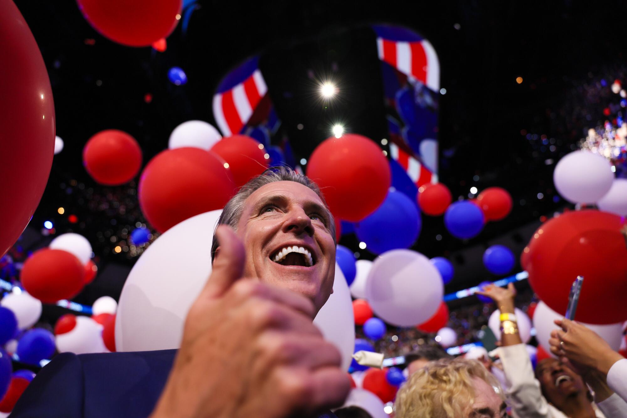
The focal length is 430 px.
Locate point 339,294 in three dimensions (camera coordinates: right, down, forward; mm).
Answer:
(104, 339, 1694)

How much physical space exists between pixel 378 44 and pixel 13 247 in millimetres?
8379

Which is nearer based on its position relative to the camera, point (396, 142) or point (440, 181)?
point (396, 142)

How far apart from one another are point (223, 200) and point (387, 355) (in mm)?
12633

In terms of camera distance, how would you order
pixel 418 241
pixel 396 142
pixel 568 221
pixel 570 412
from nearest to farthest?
pixel 570 412 < pixel 568 221 < pixel 396 142 < pixel 418 241

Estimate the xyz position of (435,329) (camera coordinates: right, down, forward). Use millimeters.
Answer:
(1412, 1388, 4926)

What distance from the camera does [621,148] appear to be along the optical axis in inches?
238

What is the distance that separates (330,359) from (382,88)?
19.9ft

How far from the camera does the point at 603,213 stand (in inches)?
97.8

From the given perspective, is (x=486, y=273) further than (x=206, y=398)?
Yes

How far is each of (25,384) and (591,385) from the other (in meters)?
4.76

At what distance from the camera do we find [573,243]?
2.37 metres

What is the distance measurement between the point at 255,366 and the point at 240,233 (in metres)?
0.75

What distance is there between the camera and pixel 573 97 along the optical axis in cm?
671

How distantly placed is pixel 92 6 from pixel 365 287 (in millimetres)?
2913

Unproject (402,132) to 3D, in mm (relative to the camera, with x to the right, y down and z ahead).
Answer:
(1450, -1243, 6969)

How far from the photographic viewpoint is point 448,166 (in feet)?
27.5

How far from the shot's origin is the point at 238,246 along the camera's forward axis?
1.47 ft

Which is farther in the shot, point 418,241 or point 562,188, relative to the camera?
point 418,241

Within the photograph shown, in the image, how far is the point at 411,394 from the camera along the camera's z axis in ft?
5.26

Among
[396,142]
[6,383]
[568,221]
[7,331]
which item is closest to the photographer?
[568,221]

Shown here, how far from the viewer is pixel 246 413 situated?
38cm

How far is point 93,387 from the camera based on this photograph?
0.79 metres
